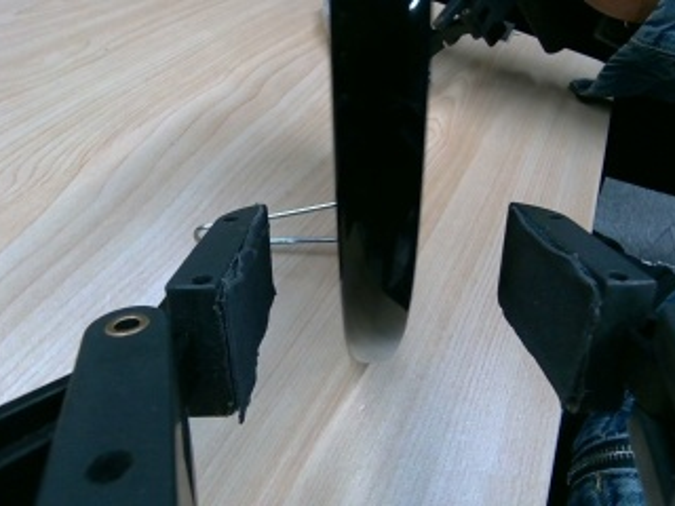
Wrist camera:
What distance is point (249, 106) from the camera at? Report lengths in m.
0.294

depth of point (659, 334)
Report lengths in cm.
6.8

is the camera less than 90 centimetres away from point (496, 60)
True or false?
True.

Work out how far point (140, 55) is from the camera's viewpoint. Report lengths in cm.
31.7

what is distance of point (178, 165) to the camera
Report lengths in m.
0.249

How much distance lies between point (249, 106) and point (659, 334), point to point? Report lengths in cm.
27.1

